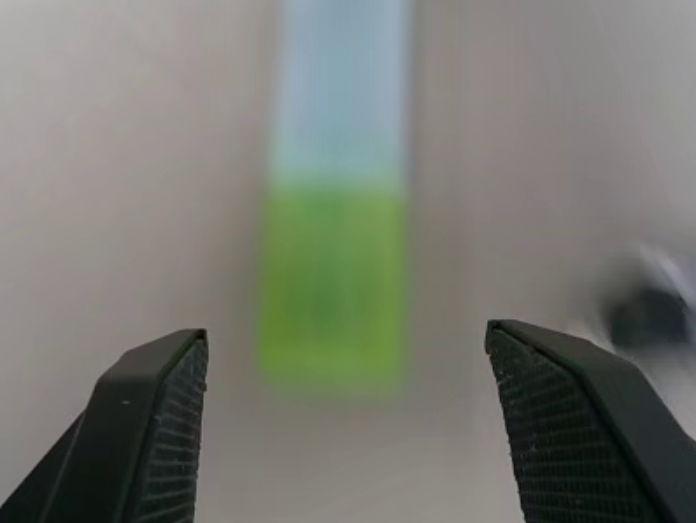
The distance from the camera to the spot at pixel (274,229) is 116 millimeters.
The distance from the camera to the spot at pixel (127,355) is 83 millimeters.
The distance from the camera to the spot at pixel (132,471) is 63 millimeters.
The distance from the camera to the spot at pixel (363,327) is 110 millimeters.
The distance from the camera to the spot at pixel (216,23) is 129 millimeters.
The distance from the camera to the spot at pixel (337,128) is 124 millimeters.
